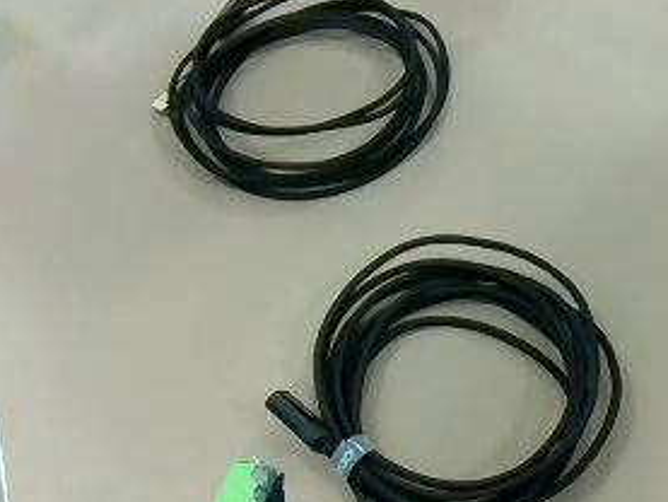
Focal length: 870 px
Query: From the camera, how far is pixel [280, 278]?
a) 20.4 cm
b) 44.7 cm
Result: b) 44.7 cm
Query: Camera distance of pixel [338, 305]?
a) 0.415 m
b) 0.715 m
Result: a) 0.415 m
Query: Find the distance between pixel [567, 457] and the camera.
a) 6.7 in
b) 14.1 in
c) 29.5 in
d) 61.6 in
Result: b) 14.1 in
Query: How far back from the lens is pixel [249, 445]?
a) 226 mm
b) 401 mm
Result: b) 401 mm
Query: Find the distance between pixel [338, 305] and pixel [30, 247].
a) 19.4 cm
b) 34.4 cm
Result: a) 19.4 cm
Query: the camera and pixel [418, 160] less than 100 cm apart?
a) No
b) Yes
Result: b) Yes
